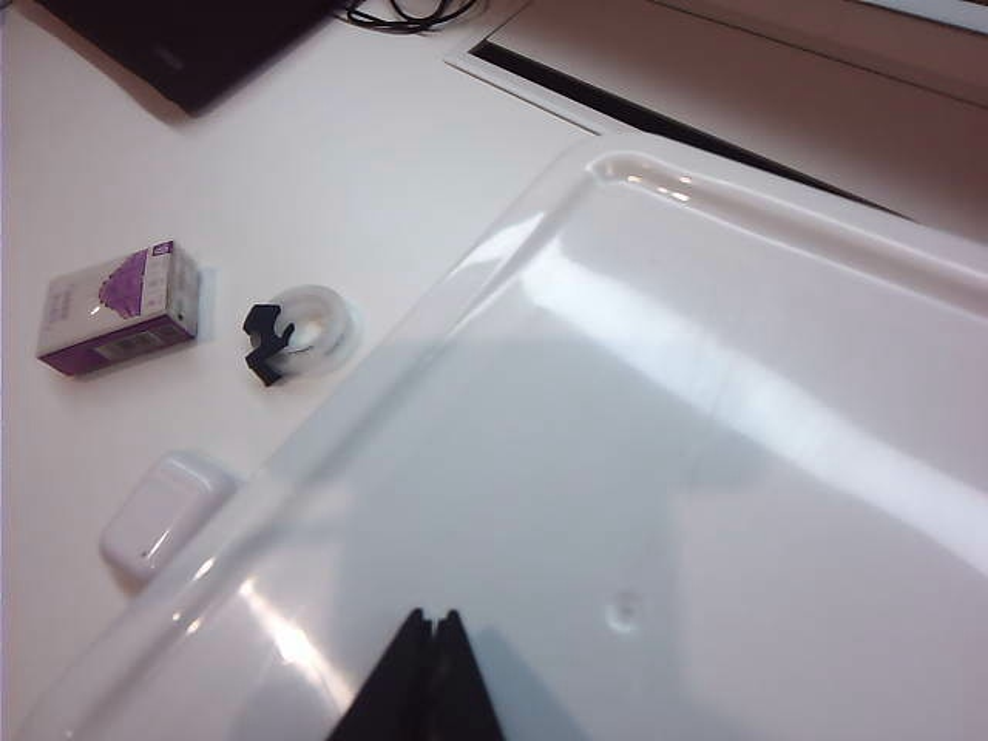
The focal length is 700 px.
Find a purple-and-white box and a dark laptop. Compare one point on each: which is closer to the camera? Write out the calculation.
Purple-and-white box: at (128, 307), depth ≈ 36.6 cm
Dark laptop: at (190, 47), depth ≈ 50.2 cm
Compare the depths: 36.6 < 50.2
Closer to the camera: purple-and-white box
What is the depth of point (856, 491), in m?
0.252
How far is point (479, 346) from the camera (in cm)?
32.9
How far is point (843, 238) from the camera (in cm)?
30.7
